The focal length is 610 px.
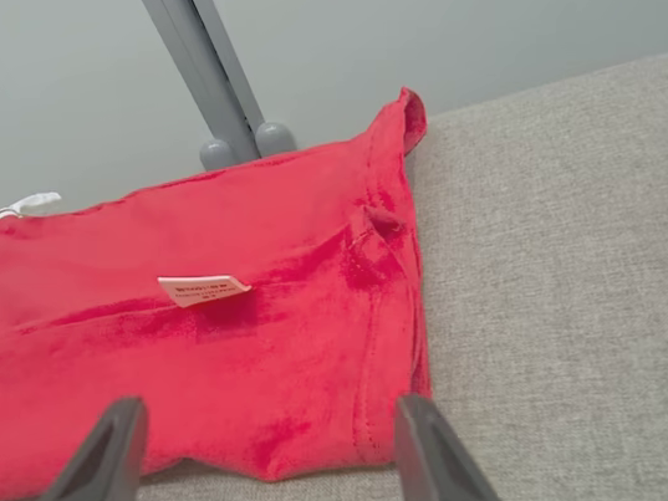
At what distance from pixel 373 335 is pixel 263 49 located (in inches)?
19.94

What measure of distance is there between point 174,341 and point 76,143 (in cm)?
58.0

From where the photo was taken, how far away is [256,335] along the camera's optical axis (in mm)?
217

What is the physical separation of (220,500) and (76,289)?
0.157 metres

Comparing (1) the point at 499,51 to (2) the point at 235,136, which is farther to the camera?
(2) the point at 235,136

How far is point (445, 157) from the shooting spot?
0.970ft

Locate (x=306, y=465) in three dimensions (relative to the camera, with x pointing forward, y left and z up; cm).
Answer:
(17.0, 0.7, -6.1)

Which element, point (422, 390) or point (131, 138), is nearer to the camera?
point (422, 390)

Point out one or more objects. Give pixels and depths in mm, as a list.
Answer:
- garment (210, 357): 214 mm
- white label (202, 291): 220 mm

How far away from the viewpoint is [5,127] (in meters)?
0.718

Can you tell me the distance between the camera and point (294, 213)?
0.929 ft

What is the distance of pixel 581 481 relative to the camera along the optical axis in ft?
0.488

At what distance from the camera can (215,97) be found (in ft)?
2.216

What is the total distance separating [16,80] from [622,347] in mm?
695

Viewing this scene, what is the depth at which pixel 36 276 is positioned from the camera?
12.35 inches

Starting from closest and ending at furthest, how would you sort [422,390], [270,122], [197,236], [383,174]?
1. [422,390]
2. [383,174]
3. [197,236]
4. [270,122]

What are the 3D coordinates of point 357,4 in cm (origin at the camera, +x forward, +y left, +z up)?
(60.7, -1.8, 22.0)

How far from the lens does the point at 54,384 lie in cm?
22.9
